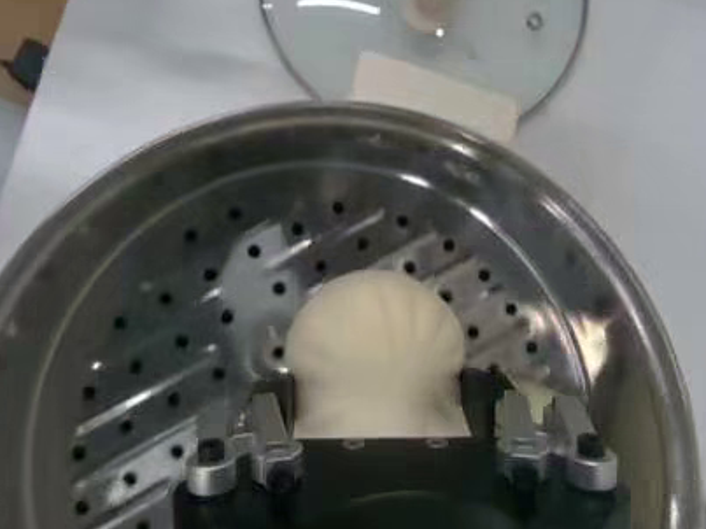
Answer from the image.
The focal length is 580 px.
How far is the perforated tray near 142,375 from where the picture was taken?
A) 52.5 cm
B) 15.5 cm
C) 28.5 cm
C)
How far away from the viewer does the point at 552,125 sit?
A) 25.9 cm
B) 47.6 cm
B)
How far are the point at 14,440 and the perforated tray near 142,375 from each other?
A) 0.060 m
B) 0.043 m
A)
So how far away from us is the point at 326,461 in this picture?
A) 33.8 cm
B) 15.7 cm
B)
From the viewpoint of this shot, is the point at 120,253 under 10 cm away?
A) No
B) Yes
A)
